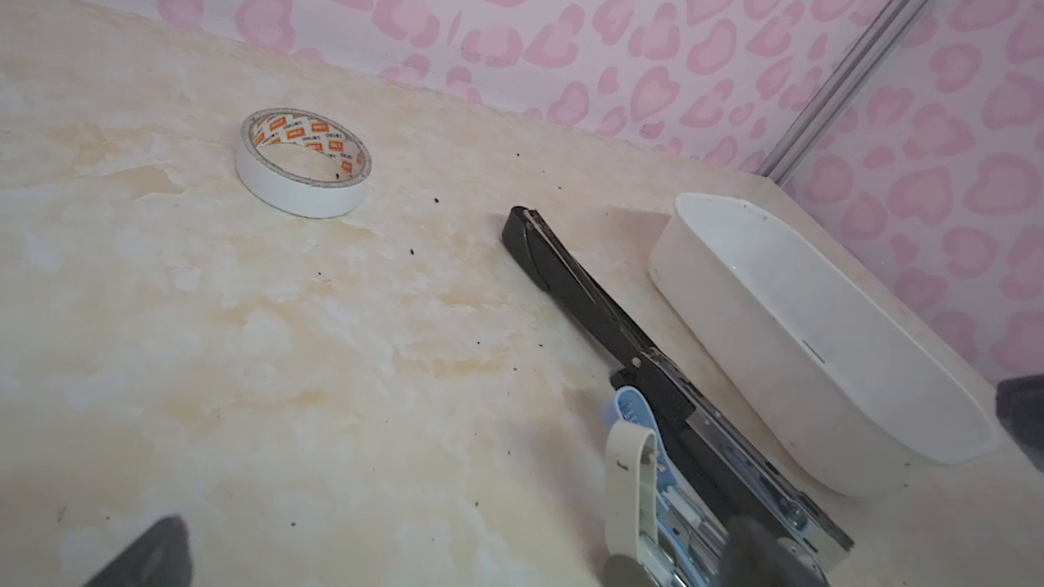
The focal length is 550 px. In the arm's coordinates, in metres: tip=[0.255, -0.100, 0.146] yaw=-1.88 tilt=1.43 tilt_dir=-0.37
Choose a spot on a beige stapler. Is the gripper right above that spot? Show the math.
Beige stapler: at (628, 493)
Going straight down, the gripper lands: below the image
Error right in the image: about 0.126 m
Error up in the image: about 0.090 m
Image right, in the arm's axes = (cos(yaw), sin(yaw)) = (cos(-1.88), sin(-1.88)) = (-0.304, -0.953)
Image up, in the arm's axes = (-sin(yaw), cos(yaw)) = (0.953, -0.304)
Move = error right * image right + error up * image up = 0.126 * (-0.304, -0.953) + 0.090 * (0.953, -0.304) = (0.047, -0.147) m
New position = tip + move = (0.255, -0.100) + (0.047, -0.147) = (0.302, -0.247) m
Length of the move = sqrt(0.047^2 + (-0.147)^2) = 0.154 m
Lined up (within 0.02 m)? 0.154 >= 0.02, so no
